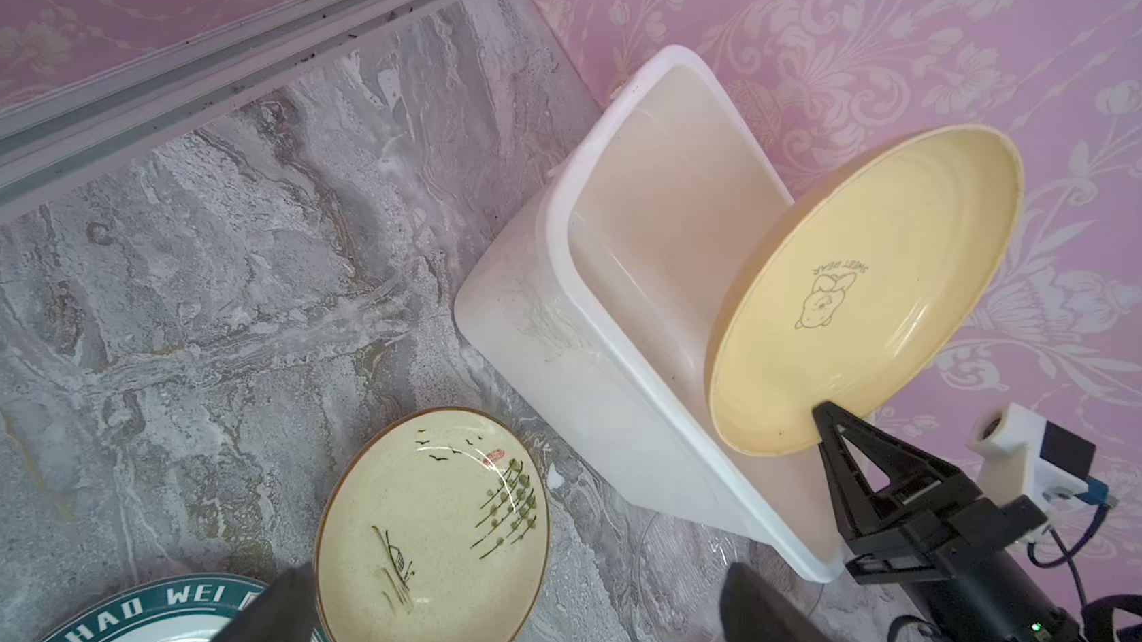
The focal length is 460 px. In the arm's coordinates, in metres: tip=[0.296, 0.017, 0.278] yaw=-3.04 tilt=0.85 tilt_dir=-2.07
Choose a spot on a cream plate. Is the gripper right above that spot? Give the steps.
Cream plate: at (865, 277)
Going straight down, the gripper lands at: (298, 480)
Offset right in the picture ≈ 0.274 m
Offset up in the picture ≈ 0.116 m
Picture right, in the arm's axes = (cos(yaw), sin(yaw)) = (cos(-3.04), sin(-3.04)) = (-0.995, -0.101)
Picture up, in the arm's axes = (-sin(yaw), cos(yaw)) = (0.101, -0.995)
Move = offset right * picture right + offset up * picture up = 0.274 * (-0.995, -0.101) + 0.116 * (0.101, -0.995) = (-0.261, -0.143) m
Goal = tip + move = (0.296, 0.017) + (-0.261, -0.143) = (0.035, -0.126) m
Distance to move = sqrt((-0.261)^2 + (-0.143)^2) = 0.298 m
Lined up (within 0.02 m)? 0.298 >= 0.02, so no
